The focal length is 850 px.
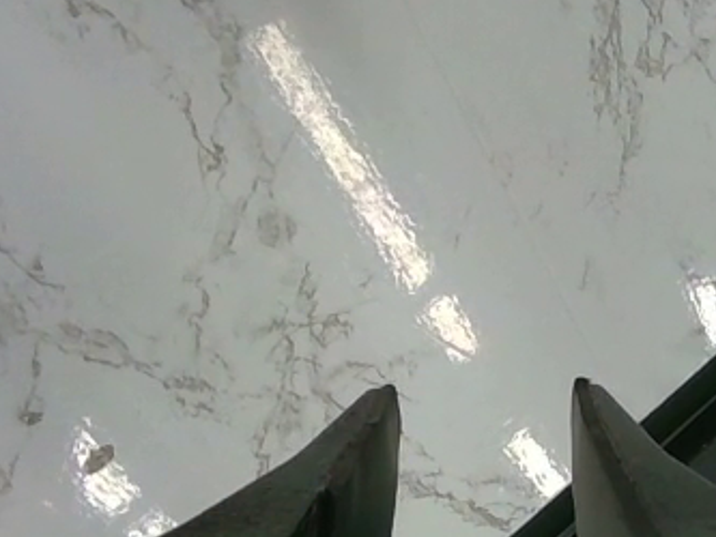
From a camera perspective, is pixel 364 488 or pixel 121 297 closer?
pixel 364 488

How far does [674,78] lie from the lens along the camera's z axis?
12.99 inches

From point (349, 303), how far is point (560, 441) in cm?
11.7

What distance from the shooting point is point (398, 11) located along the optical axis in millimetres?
287

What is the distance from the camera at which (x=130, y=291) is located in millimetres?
277

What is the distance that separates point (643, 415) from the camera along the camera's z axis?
36.2cm

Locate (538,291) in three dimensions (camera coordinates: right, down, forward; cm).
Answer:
(7.2, 0.9, 32.9)

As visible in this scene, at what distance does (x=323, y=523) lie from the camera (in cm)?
8.6

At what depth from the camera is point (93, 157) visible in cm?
26.6

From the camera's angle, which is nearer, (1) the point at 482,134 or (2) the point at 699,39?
(1) the point at 482,134

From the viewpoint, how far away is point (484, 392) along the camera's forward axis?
1.085 feet

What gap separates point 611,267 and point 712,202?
2.30 inches

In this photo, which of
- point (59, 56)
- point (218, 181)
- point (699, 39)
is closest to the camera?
point (59, 56)

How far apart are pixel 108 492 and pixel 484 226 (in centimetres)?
15.9

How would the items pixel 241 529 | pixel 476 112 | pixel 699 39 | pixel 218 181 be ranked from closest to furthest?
pixel 241 529 → pixel 218 181 → pixel 476 112 → pixel 699 39

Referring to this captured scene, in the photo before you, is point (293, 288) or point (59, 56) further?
point (293, 288)

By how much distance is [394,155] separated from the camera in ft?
0.97

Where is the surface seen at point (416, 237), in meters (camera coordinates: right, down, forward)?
(0.022, -0.011, 0.306)

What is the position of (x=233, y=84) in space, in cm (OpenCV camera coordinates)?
(-3.8, -5.7, 27.4)

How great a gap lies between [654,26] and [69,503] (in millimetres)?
273

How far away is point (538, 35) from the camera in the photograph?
1.004 ft

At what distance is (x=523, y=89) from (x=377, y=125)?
0.06 metres

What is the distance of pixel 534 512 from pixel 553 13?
20.4cm
